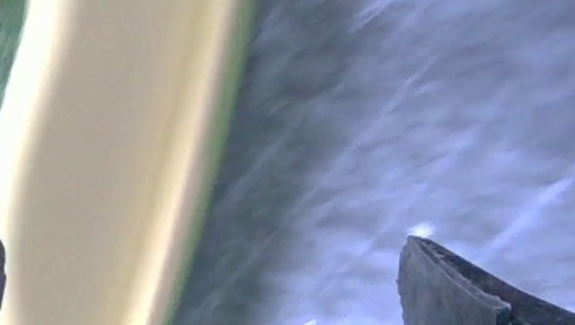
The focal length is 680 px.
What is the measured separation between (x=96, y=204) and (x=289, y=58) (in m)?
0.136

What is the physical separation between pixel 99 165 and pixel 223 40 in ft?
0.212

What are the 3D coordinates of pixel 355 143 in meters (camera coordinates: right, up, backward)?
(0.031, 0.009, -0.319)

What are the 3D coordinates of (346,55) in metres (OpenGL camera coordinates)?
(0.026, 0.049, -0.320)

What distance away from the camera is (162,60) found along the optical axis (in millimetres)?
234

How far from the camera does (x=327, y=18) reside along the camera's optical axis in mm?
323

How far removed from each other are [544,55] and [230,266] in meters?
0.171

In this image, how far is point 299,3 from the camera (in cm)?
32.7

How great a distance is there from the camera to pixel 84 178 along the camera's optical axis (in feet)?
0.717

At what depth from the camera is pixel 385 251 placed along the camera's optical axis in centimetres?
31.4

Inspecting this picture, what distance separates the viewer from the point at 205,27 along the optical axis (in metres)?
0.243

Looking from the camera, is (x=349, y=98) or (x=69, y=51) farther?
(x=349, y=98)

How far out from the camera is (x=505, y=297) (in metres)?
0.111

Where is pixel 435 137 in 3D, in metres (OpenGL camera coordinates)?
(0.065, 0.011, -0.308)

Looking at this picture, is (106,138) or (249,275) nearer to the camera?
(106,138)

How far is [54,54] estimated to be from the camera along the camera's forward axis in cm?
19.8

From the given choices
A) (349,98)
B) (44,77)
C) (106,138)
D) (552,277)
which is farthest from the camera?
(349,98)

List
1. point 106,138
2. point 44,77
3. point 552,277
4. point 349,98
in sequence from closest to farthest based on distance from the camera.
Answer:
point 44,77 < point 106,138 < point 552,277 < point 349,98

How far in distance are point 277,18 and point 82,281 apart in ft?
0.531

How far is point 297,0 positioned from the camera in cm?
32.7

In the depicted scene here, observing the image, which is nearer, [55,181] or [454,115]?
[55,181]

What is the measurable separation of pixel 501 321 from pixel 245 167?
9.46 inches
